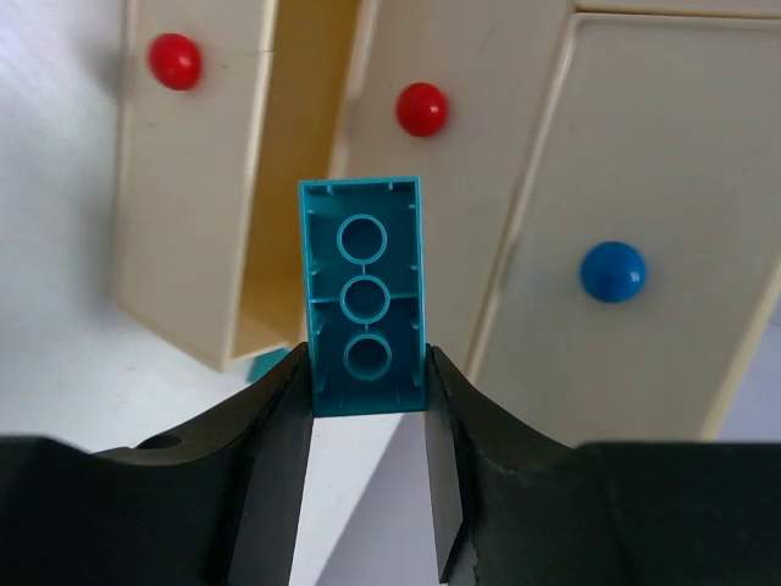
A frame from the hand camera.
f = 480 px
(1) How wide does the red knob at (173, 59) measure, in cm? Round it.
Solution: About 2 centimeters.
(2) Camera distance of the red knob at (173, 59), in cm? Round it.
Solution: About 17 centimeters.
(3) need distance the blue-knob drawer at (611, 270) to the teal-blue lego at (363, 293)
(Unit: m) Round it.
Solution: About 0.08 meters.
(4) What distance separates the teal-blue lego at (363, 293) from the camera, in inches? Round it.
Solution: About 5 inches.
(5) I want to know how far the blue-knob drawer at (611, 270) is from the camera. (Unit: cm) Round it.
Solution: About 15 centimeters.
